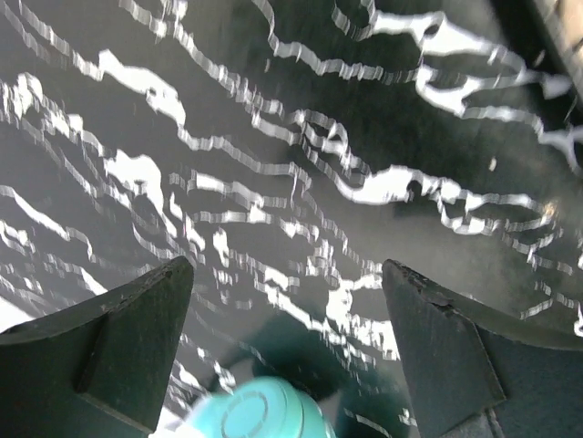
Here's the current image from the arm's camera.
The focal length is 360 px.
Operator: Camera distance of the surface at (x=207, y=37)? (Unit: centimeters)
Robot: Approximately 15.4 centimeters.
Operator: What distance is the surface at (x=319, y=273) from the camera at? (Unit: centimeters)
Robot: Approximately 20.0 centimeters.
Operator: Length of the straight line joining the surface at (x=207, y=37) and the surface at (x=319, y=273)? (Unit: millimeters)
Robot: Straight line: 129 millimeters.
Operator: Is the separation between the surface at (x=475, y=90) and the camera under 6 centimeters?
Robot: No
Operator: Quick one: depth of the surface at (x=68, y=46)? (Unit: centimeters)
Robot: It's roughly 17.9 centimeters from the lens.
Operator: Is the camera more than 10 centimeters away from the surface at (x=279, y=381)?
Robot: Yes
